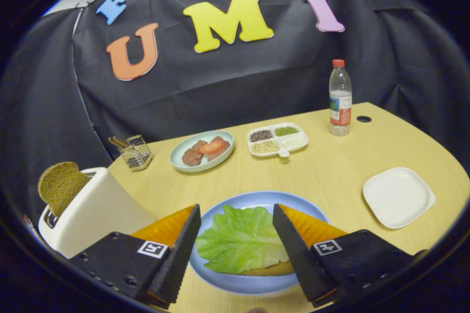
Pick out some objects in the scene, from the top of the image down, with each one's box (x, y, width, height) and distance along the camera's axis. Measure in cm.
1. colorful foam letter: [106, 23, 52, 58], 62.6 cm
2. plastic bottle: [329, 59, 23, 77], 34.6 cm
3. white divided tray: [247, 123, 62, 35], 42.9 cm
4. light blue oval plate: [169, 130, 65, 42], 49.4 cm
5. metal wire basket: [120, 134, 33, 37], 47.2 cm
6. cooked meat patty: [182, 140, 25, 26], 47.5 cm
7. tomato slice: [199, 141, 24, 13], 49.1 cm
8. green lettuce leaf: [195, 205, 94, 69], 18.8 cm

